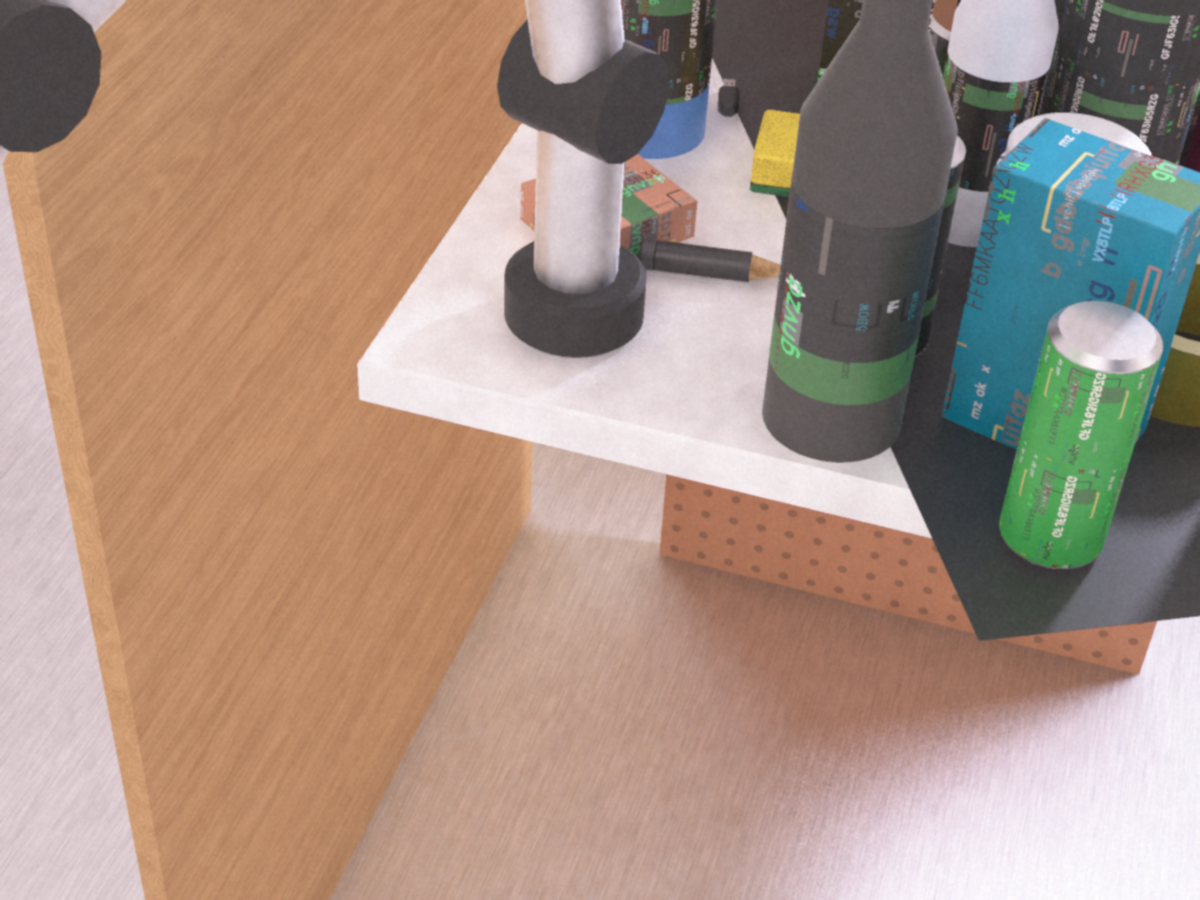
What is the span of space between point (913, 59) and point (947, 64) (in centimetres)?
25.3

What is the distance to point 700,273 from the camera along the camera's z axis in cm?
111.8

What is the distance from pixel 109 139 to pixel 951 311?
0.501 meters

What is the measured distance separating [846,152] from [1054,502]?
19.8 cm

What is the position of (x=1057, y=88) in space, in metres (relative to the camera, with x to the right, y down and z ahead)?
(0.276, -0.218, 1.139)

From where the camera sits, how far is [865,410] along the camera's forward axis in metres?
0.981

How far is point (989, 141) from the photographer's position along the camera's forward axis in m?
1.112

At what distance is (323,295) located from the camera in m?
1.478

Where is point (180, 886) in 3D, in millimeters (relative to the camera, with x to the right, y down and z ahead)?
(-328, 342, 1477)

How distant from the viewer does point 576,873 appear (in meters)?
1.911

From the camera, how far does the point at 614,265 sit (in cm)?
105.2

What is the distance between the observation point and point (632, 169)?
3.809 ft

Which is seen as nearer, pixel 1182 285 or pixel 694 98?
pixel 1182 285

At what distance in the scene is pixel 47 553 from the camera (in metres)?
2.225

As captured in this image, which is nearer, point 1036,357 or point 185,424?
point 1036,357

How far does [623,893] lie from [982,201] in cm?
98.4

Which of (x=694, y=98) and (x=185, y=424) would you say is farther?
(x=185, y=424)

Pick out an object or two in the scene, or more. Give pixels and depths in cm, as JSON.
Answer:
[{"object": "can", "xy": [1079, 433], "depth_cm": 88.6}, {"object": "marker", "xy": [705, 261], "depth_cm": 111.3}]
